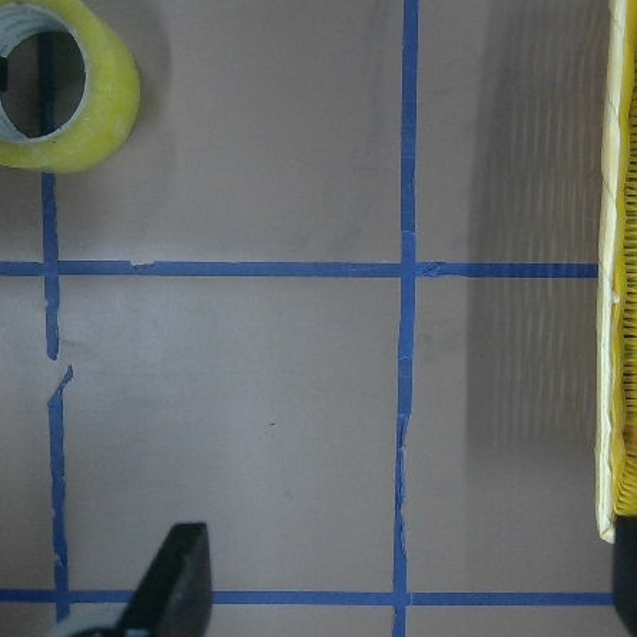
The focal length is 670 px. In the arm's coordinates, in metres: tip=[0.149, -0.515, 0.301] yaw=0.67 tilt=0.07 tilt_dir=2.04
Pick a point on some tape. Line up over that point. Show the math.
Tape: pixel (9, 10)
Spot straight below the gripper: (373, 363)
Gap right in the picture ≈ -0.215 m
Gap up in the picture ≈ 0.225 m
Picture right, in the arm's axes = (cos(yaw), sin(yaw)) = (cos(0.67), sin(0.67)) = (0.784, 0.621)
Picture up, in the arm's axes = (-sin(yaw), cos(yaw)) = (-0.621, 0.784)
Move = gap right · picture right + gap up · picture up = -0.215 · (0.784, 0.621) + 0.225 · (-0.621, 0.784) = (-0.308, 0.043) m
New position = tip + move = (0.149, -0.515) + (-0.308, 0.043) = (-0.159, -0.472) m
Distance to move = √((-0.308)² + 0.043²) = 0.311 m
Lined up before the move (within 0.02 m)? 0.311 ≥ 0.02, so no
